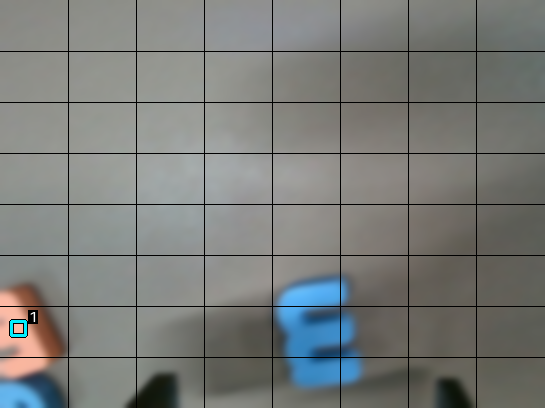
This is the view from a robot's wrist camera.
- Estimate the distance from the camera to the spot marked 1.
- About 15.6 centimetres
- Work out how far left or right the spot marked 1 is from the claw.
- Left 10.3 centimetres
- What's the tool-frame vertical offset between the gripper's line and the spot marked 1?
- Up 2.9 centimetres
